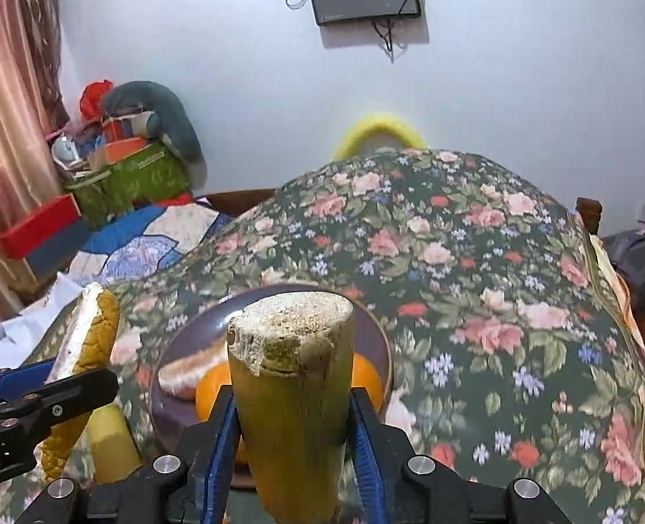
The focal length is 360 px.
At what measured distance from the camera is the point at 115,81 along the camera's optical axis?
1.57 metres

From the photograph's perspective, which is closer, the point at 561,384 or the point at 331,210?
the point at 561,384

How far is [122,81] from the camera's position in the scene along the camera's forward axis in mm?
1562

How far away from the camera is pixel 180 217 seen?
102.5 centimetres

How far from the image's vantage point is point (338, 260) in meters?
0.46

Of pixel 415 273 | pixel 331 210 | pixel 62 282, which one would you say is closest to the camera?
pixel 415 273

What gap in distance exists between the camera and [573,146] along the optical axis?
1.14 meters

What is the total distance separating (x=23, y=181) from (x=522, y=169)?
89.44 inches

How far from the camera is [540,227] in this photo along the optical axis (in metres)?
0.47

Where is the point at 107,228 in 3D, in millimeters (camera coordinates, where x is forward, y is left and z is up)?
(960, 652, 122)

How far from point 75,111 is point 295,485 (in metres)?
2.36

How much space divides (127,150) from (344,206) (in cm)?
131.8

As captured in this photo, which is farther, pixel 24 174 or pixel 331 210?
pixel 24 174

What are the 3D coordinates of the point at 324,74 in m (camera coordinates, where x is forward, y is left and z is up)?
(1.334, -0.025, 0.774)

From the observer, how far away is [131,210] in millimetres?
1435

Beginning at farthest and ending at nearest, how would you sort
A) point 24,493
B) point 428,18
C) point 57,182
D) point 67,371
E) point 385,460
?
1. point 57,182
2. point 428,18
3. point 24,493
4. point 67,371
5. point 385,460

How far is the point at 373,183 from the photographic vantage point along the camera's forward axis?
1.930 feet

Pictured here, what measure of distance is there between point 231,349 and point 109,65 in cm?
215.0

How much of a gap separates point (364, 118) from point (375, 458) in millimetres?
1476

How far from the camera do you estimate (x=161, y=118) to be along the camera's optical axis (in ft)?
4.87

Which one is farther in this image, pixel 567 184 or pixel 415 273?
pixel 567 184

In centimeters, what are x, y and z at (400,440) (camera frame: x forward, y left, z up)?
(8.6, -2.2, -4.7)

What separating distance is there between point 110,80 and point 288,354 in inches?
85.28
